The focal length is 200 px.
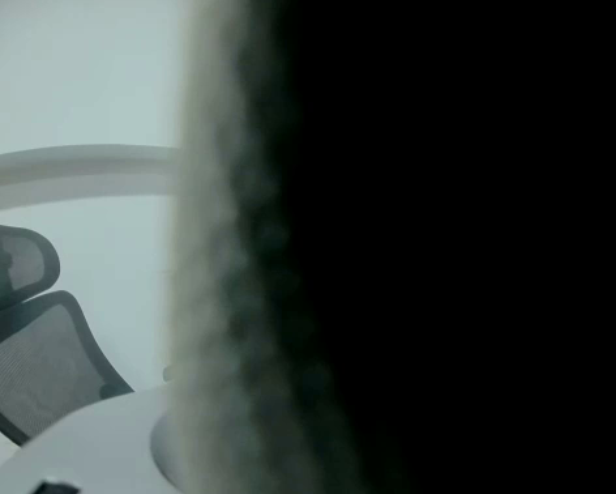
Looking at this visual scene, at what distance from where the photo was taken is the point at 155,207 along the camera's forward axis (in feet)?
2.366

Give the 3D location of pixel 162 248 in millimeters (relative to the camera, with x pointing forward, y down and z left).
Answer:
(730, -4, 621)

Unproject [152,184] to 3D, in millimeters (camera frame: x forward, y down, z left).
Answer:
(709, -284, 666)

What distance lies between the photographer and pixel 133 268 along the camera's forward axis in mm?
641

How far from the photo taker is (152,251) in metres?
0.699

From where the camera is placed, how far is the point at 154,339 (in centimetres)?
65.5

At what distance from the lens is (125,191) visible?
63.3 cm

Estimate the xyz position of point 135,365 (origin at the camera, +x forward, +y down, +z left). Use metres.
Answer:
(0.575, 0.480, 0.734)

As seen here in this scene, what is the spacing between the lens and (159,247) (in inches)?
28.46

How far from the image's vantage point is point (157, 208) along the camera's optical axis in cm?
72.4

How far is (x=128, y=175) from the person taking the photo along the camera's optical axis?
63.8cm

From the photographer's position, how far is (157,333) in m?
0.668
